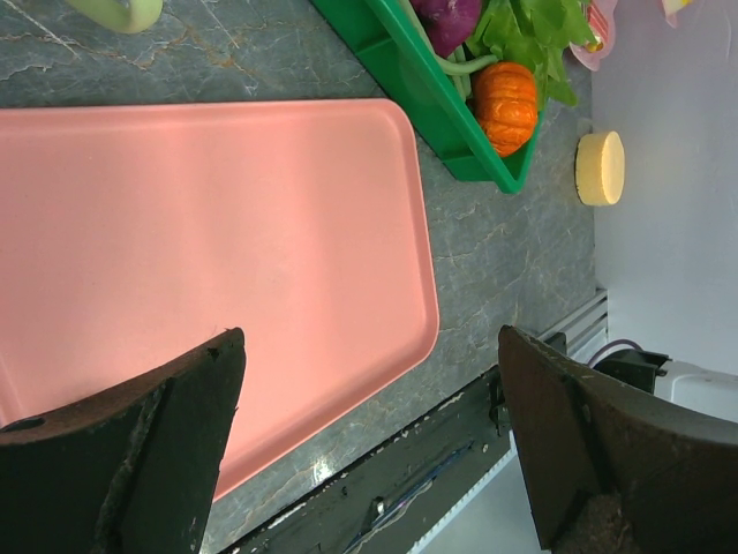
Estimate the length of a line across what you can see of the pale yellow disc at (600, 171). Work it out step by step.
True span ≈ 10.3 cm
Endpoints: (600, 133), (600, 204)
Apparent span = 204 − 133 = 71 px
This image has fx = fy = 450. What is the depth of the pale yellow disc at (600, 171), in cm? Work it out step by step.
Distance from the camera = focal length × true span ÷ apparent span = 450 × 10.3 ÷ 71 = 65.3 cm
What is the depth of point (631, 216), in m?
0.743
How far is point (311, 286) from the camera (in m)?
0.320
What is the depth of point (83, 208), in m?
0.217
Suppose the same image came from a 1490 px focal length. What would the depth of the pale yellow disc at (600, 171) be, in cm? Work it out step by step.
Distance from the camera = focal length × true span ÷ apparent span = 1490 × 10.3 ÷ 71 = 216.2 cm
